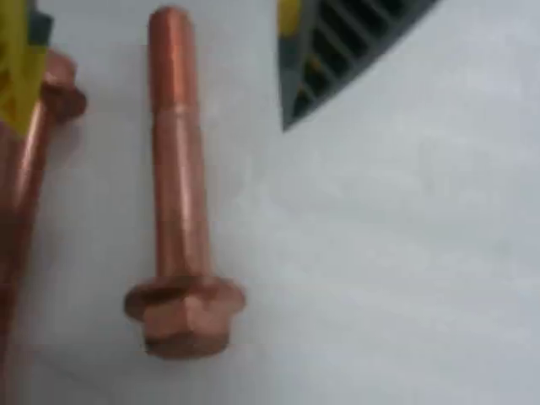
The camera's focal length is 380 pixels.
Give me the range from the camera to point (x=445, y=15). (Unit: inches) No need to be exact. Leave out the unit.

7

Is point (x=454, y=20) out past 12 inches from the camera?

no

How far off is point (x=254, y=69) from whoever took this picture (inches)? No need to be exact. Leave out the unit.

7

If you measured straight from point (x=445, y=15) to point (x=254, y=69) with a ruler, what would you get (inches)? No need to be exact. Leave out the unit.

3

